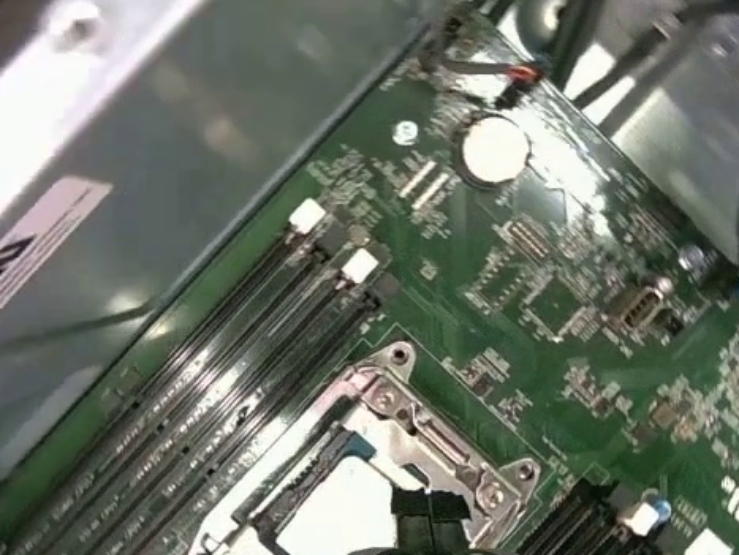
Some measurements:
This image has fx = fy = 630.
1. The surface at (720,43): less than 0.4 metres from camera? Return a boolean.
true
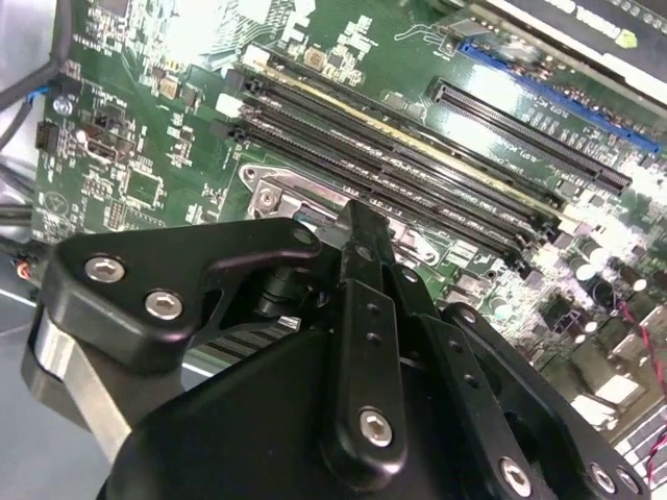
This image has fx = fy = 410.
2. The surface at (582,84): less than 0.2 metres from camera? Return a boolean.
true
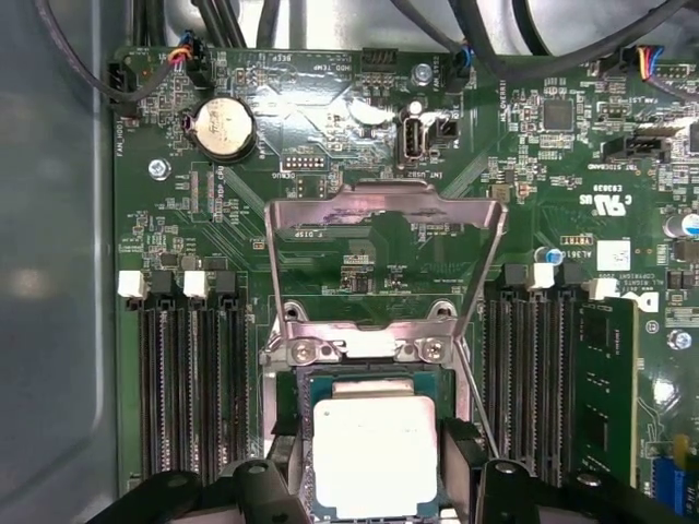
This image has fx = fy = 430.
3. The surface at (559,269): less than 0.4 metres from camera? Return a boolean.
true
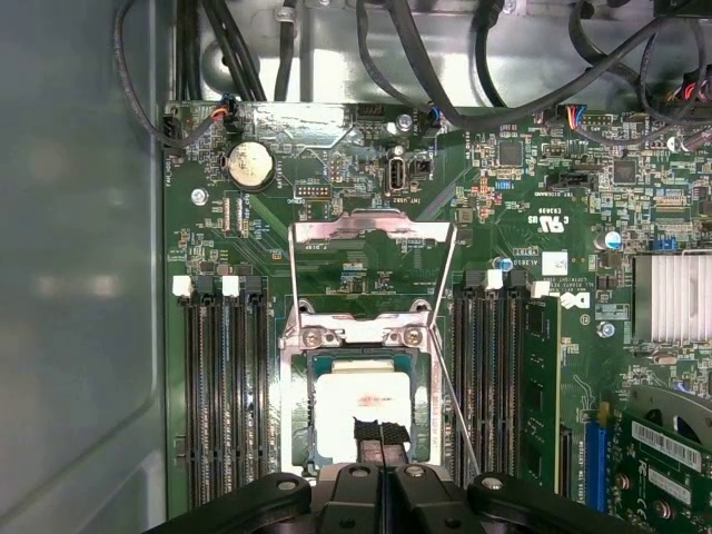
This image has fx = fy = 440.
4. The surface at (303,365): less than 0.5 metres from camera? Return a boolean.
true
